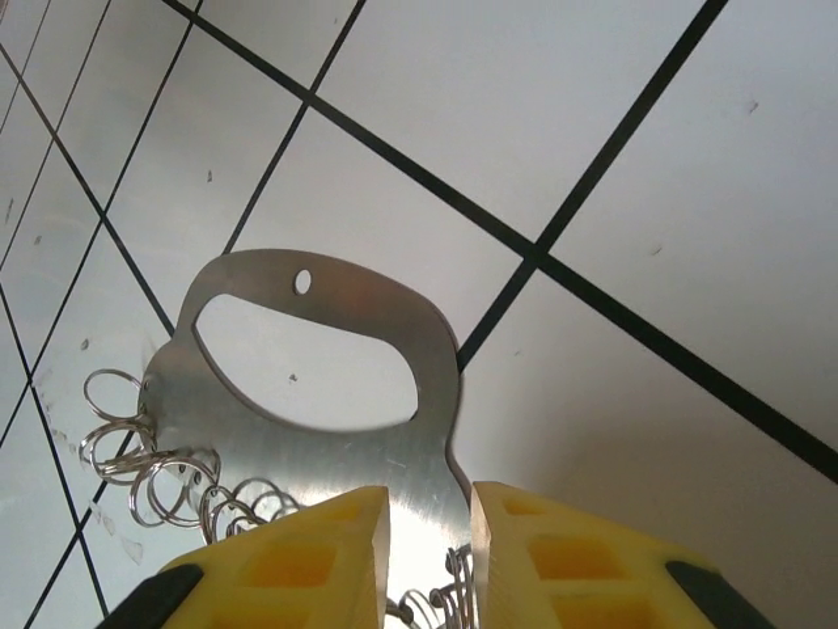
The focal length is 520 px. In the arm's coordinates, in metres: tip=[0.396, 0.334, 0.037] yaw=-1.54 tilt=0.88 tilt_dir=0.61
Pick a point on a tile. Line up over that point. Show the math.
Tile: pixel (709, 226)
Going straight down, the gripper lands at: (489, 499)
Error right in the image ≈ 0.050 m
Error up in the image ≈ 0.049 m
Image right, in the arm's axes = (cos(yaw), sin(yaw)) = (cos(-1.54), sin(-1.54)) = (0.031, -1.000)
Image up, in the arm's axes = (-sin(yaw), cos(yaw)) = (1.000, 0.031)
Move = error right × image right + error up × image up = 0.050 × (0.031, -1.000) + 0.049 × (1.000, 0.031) = (0.051, -0.048) m
Goal = tip + move = (0.396, 0.334) + (0.051, -0.048) = (0.447, 0.286) m
Distance to move = √(0.051² + (-0.048)²) = 0.070 m
Lined up already (within 0.02 m)? 0.070 ≥ 0.02, so no
